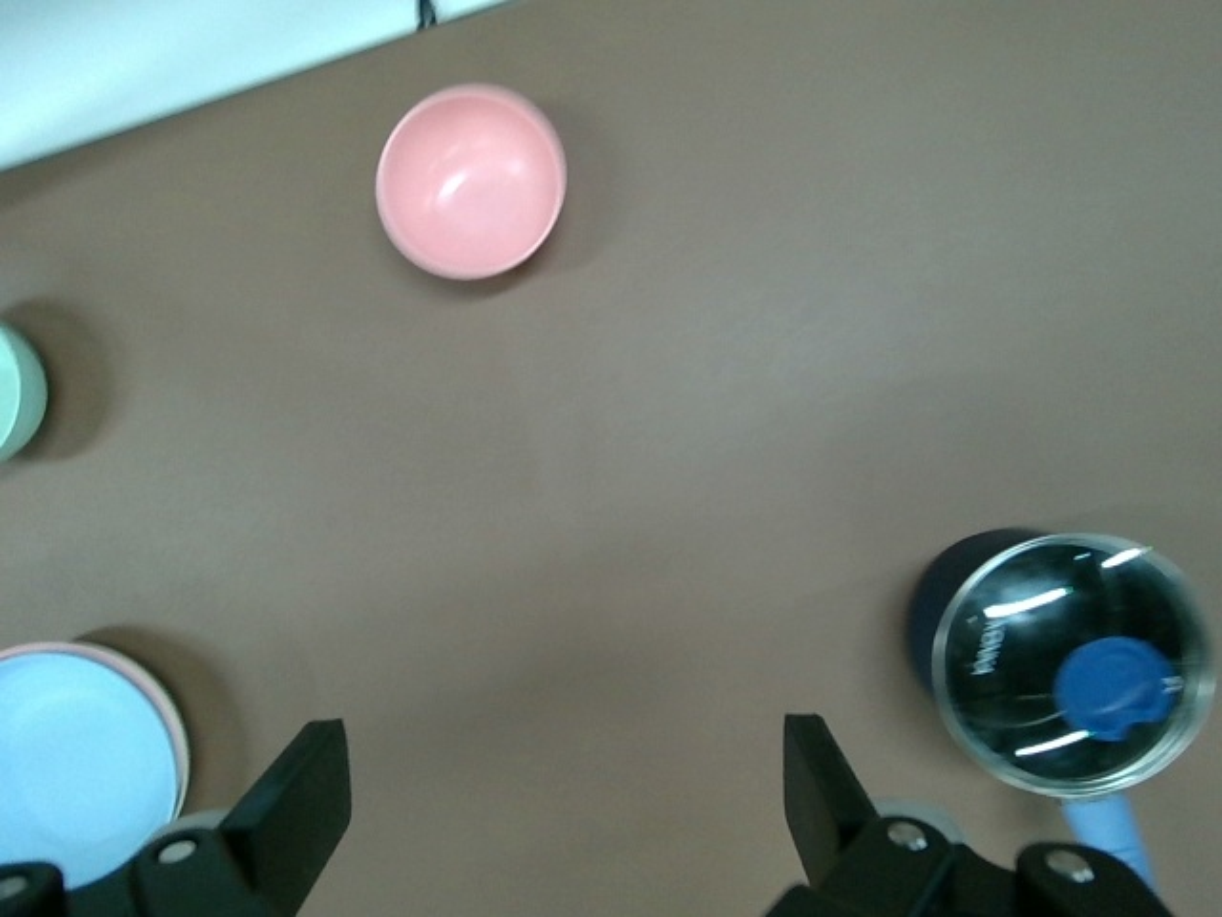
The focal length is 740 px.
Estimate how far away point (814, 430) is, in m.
0.577
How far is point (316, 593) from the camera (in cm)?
60.3
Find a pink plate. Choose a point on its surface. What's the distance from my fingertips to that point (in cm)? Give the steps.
Where the fingertips would meet: at (567, 730), depth: about 16.4 cm
Pink plate: at (472, 161), depth: about 56.2 cm
Ahead = object depth - fingertip depth = 56.2 - 16.4 = 39.8 cm
Right of the fingertips: about -9.9 cm
Down from the fingertips: about -28.9 cm
Total distance = sqrt(ahead^2 + right^2 + down^2) = sqrt(39.8^2 + (-9.9)^2 + (-28.9)^2) = 50.2 cm
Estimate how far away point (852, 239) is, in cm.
56.6
